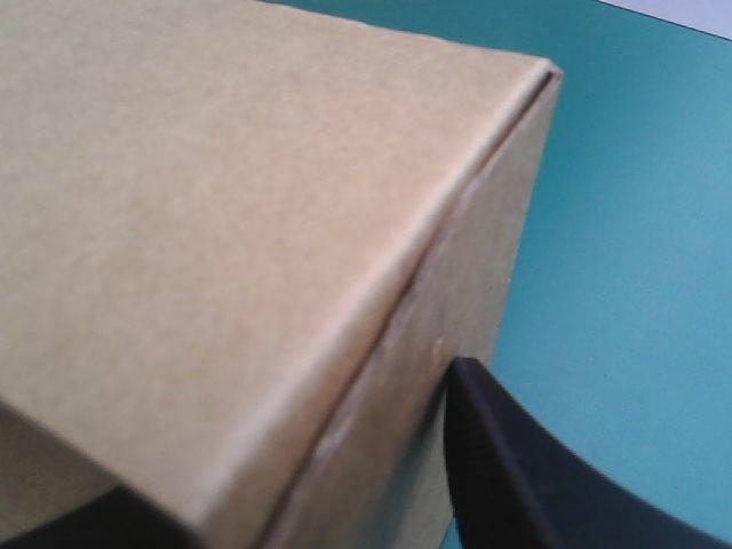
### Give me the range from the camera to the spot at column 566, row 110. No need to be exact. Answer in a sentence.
The distance from the camera to the spot at column 566, row 110 is 351 millimeters.

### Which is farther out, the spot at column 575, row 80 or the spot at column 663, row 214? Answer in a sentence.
Comparing the spot at column 663, row 214 and the spot at column 575, row 80, the more distant object is the spot at column 575, row 80.

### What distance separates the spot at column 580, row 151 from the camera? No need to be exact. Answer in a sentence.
The range from the camera to the spot at column 580, row 151 is 331 millimeters.

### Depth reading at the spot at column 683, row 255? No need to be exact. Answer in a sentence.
The picture puts the spot at column 683, row 255 at a depth of 285 millimeters.

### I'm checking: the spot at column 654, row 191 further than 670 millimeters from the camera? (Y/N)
N

